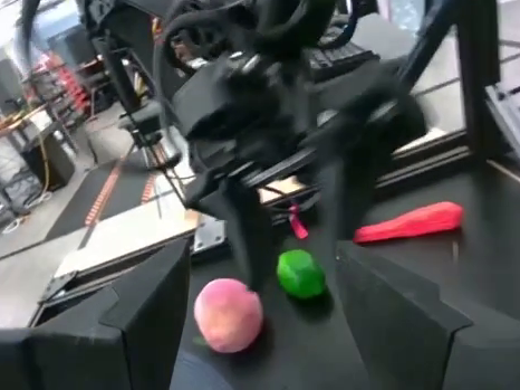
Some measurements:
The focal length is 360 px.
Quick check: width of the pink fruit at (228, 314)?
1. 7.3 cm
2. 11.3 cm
1
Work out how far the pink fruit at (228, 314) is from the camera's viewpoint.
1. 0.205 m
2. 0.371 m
2
